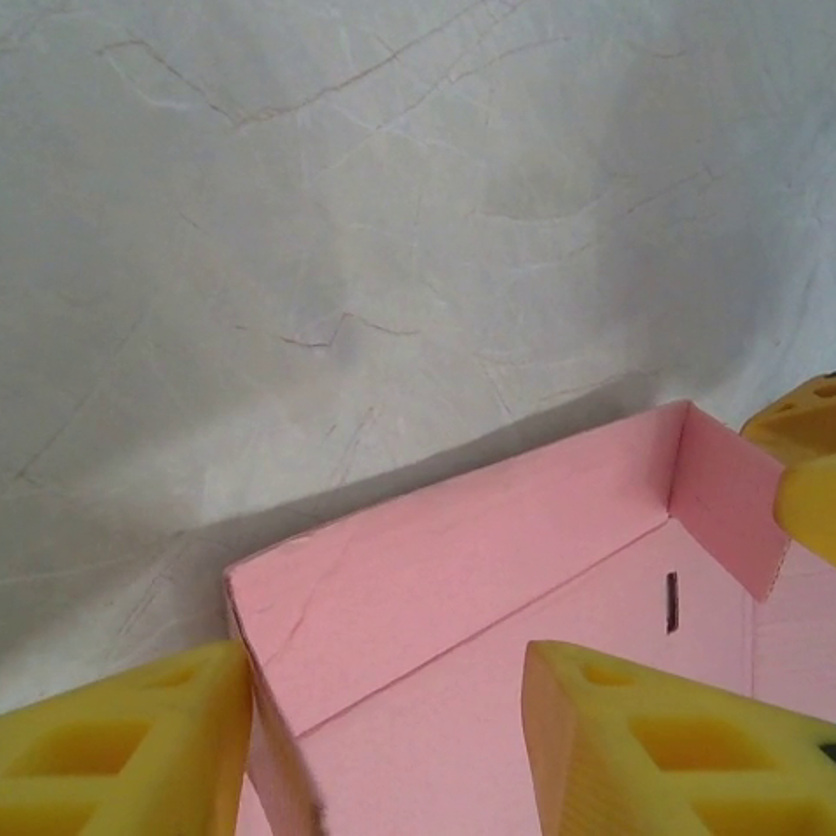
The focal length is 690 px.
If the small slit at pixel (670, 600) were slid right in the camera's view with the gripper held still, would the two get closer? No
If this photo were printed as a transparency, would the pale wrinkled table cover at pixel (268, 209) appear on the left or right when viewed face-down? Right
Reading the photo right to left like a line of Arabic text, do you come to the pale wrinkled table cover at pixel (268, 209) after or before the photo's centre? After
